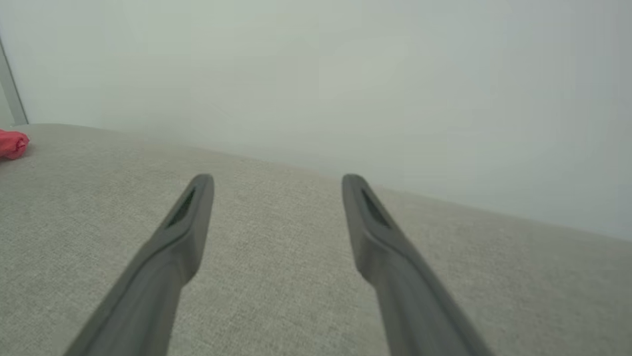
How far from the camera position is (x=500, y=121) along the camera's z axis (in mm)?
447

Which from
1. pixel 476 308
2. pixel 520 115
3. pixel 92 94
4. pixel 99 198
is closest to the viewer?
pixel 476 308

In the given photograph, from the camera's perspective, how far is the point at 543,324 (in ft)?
0.694

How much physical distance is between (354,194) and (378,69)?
16.00 inches

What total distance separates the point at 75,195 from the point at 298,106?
1.114 ft

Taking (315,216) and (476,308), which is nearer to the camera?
(476,308)

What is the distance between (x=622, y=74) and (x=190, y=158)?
0.508 metres

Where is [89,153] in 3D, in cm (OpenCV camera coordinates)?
(-29.1, -3.1, 38.3)

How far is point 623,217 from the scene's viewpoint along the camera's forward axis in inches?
17.71

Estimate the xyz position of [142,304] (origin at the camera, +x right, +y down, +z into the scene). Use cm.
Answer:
(-3.6, 2.6, 6.3)

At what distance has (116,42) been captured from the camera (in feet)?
1.926

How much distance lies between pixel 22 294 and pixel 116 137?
32.1cm

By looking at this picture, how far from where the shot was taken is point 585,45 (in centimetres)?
38.5

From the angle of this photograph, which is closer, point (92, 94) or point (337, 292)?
point (337, 292)

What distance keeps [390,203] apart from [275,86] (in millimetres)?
292

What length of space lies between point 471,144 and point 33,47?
37.22 inches

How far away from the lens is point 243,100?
552 mm

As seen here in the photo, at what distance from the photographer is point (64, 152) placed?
382 millimetres

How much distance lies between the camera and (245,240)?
0.252 metres

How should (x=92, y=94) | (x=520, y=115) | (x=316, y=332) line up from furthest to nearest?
(x=92, y=94) → (x=520, y=115) → (x=316, y=332)

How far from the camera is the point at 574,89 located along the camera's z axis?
40.6 cm

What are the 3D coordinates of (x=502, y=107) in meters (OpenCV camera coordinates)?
(0.235, -0.090, 0.439)

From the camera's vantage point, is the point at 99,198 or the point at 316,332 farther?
the point at 99,198
